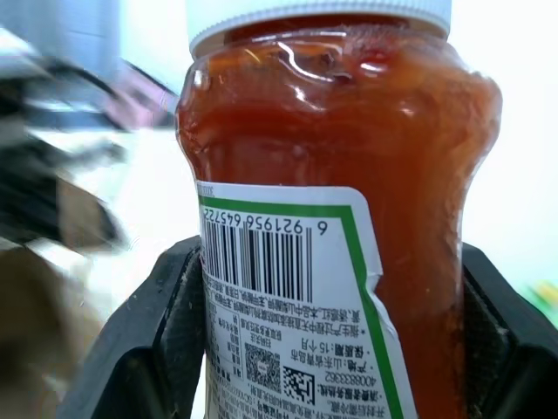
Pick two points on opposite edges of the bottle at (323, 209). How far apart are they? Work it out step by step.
Physical size ~ 5.0 cm
Edges: (200, 209), (461, 209)
Apparent size = 461 - 200 = 261 px
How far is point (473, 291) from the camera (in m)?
0.07
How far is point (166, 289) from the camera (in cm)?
7.0
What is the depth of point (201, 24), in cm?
6.5
